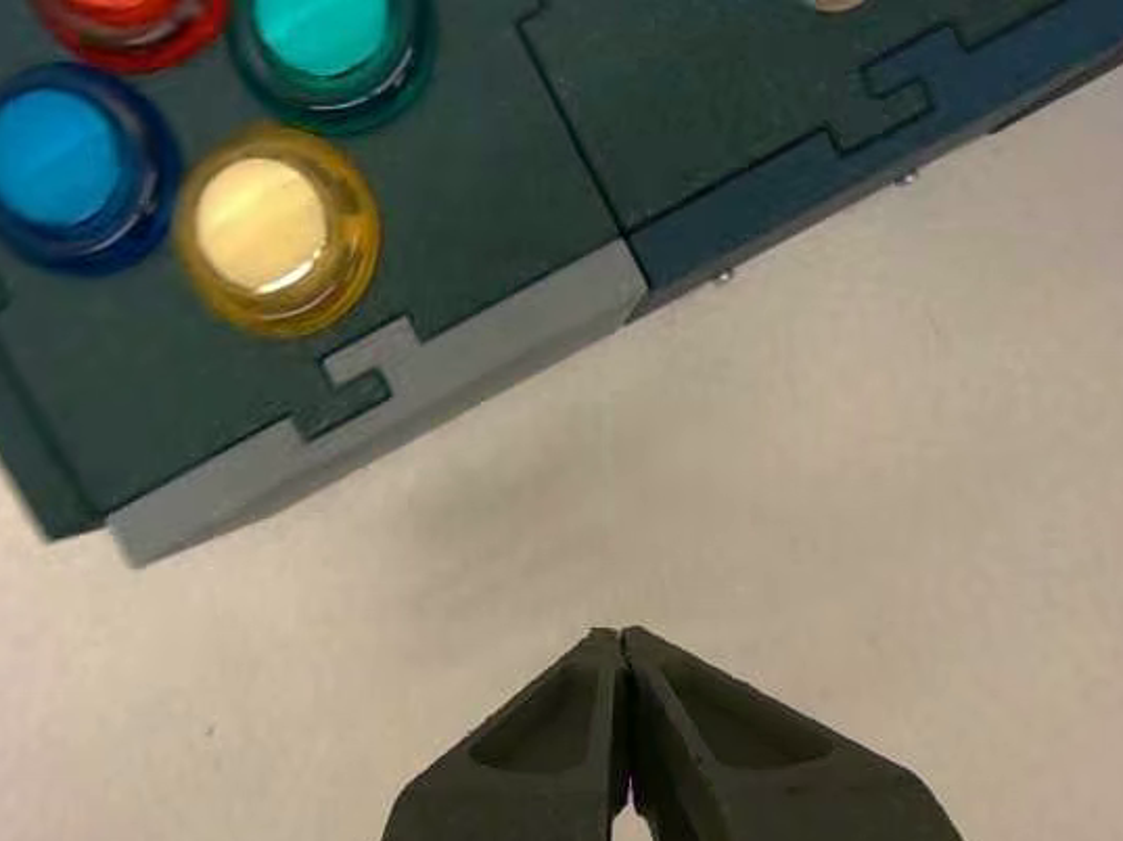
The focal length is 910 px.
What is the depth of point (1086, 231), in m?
0.24
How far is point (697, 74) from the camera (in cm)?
15.0
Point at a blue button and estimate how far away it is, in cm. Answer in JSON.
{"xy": [51, 151], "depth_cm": 14.2}
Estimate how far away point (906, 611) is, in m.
0.25
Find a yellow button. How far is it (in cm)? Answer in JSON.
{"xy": [279, 218], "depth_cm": 14.4}
